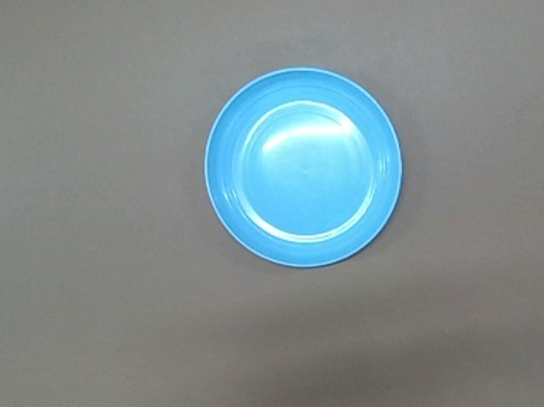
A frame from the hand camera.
The blue plate is roughly 7.7 inches across.
The distance between the camera and the blue plate comes out to 22.3 inches.
